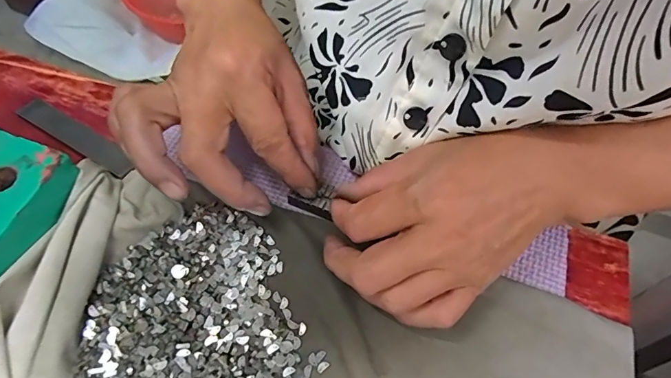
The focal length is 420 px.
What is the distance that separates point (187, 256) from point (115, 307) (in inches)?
1.67

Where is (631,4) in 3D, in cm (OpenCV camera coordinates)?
(10.6, -6.6, 15.8)

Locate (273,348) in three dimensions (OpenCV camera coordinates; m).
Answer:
(-0.031, 0.081, 0.208)

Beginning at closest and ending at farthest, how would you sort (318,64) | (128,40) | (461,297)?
(461,297) → (318,64) → (128,40)

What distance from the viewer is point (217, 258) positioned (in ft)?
0.756

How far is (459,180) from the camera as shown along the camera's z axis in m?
0.188

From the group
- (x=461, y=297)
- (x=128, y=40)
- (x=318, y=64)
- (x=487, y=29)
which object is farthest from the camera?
(x=128, y=40)

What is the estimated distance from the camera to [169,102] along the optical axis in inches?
8.18

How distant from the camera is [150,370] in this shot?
18.9cm

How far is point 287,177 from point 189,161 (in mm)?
55

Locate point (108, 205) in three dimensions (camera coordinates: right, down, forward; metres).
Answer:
(-0.124, 0.010, 0.230)

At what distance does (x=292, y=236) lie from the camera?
24.6 centimetres

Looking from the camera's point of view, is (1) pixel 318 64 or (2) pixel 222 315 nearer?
(2) pixel 222 315

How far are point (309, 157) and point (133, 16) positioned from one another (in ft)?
4.810

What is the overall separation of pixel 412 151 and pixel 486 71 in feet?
0.173

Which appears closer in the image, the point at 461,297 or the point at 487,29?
the point at 487,29

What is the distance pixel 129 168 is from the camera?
26.9 centimetres

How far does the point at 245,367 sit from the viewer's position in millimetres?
201

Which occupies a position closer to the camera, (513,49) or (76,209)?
(513,49)

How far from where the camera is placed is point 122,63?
1353 mm

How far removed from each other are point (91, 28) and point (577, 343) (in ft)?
5.226

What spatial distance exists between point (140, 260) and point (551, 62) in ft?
0.725

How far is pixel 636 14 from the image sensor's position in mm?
158
